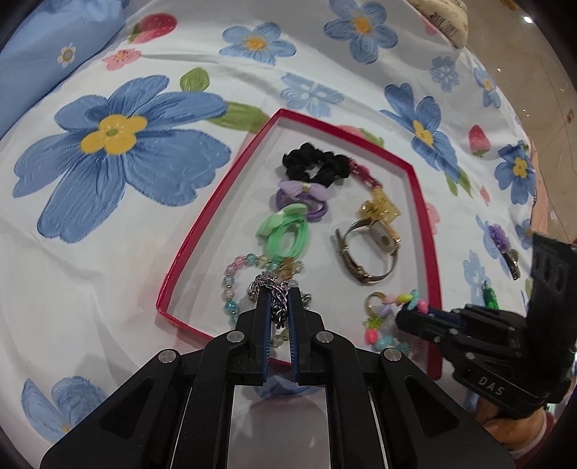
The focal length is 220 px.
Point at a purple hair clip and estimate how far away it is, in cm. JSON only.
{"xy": [313, 194], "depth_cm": 19.3}
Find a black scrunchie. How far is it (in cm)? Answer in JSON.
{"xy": [333, 165], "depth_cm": 22.5}
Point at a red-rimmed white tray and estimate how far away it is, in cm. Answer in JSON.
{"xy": [221, 235], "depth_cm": 16.5}
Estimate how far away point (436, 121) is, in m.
0.426
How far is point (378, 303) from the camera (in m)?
0.169
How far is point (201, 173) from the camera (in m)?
0.190
